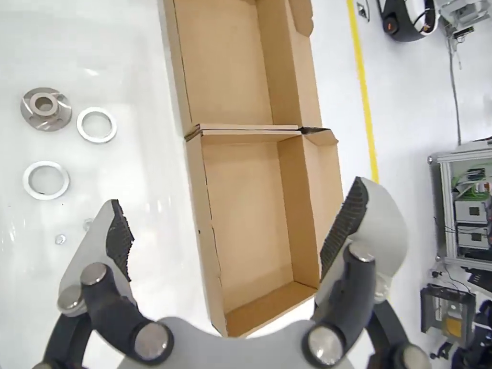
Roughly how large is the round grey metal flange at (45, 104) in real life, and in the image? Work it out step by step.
Physical size ≈ 5.5 cm
Opposite edges: (45, 87), (45, 130)
Apparent size = 130 - 87 = 43 px
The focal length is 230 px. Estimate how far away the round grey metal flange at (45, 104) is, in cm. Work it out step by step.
Distance = focal length · physical size / apparent size = 230 · 5.5 / 43 = 29.4 cm
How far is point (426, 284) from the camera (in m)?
2.333
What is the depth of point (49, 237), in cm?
29.5
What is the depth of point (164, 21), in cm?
37.5
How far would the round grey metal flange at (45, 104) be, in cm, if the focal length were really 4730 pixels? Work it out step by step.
Distance = focal length · physical size / apparent size = 4730 · 5.5 / 43 = 605.0 cm
